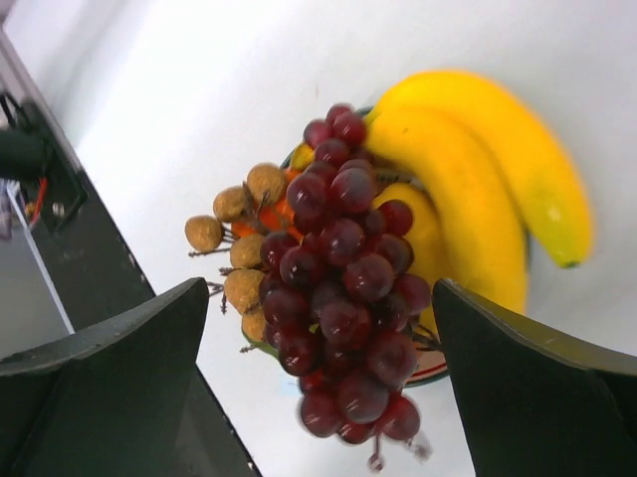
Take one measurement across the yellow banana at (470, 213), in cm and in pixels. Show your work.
True size ≈ 12.0 cm
Edges: (401, 109), (525, 294)
Size in the image = √((525 - 401)² + (294 - 109)²) = 223 px
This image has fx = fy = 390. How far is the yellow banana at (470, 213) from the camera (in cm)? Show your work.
Distance = focal length × true size / size in the image = 390 × 12.0 / 223 = 21.0 cm
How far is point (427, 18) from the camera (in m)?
0.29
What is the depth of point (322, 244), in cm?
17.3
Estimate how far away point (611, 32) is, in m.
0.24
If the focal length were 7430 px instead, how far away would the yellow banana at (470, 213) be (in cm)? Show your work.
Distance = focal length × true size / size in the image = 7430 × 12.0 / 223 = 399.8 cm
